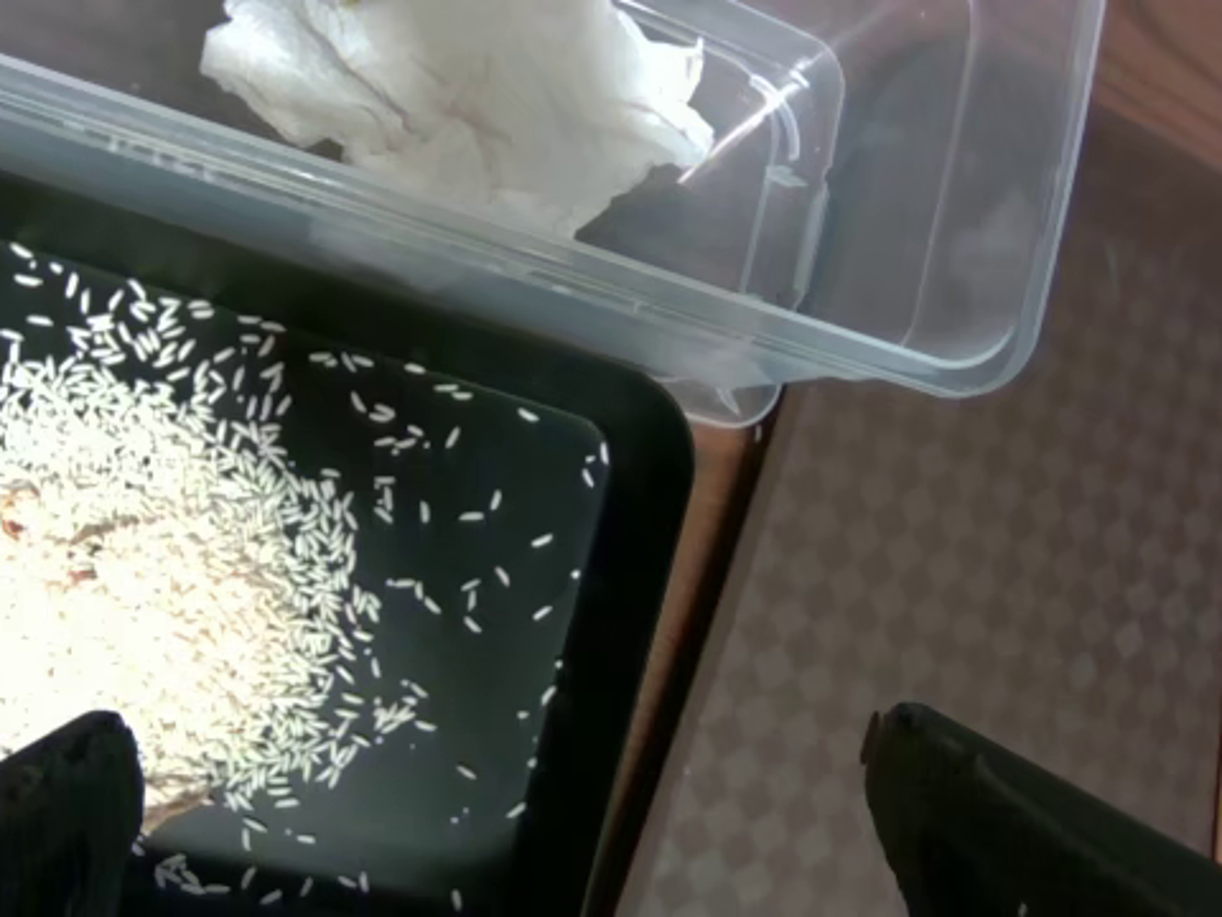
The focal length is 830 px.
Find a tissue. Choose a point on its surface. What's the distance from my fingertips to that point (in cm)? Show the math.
Where the fingertips would meet: pixel (489, 753), depth ≈ 9.5 cm
Tissue: pixel (505, 103), depth ≈ 23.5 cm
Ahead = object depth − fingertip depth = 23.5 − 9.5 = 14.0 cm
Right of the fingertips ≈ 0.3 cm
Down from the fingertips ≈ -13.6 cm
Distance = √(ahead² + right² + down²) = √(14.0² + 0.3² + (-13.6)²) = 19.5 cm
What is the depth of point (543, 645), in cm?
26.3
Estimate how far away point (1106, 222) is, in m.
0.32
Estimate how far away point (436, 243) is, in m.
0.16
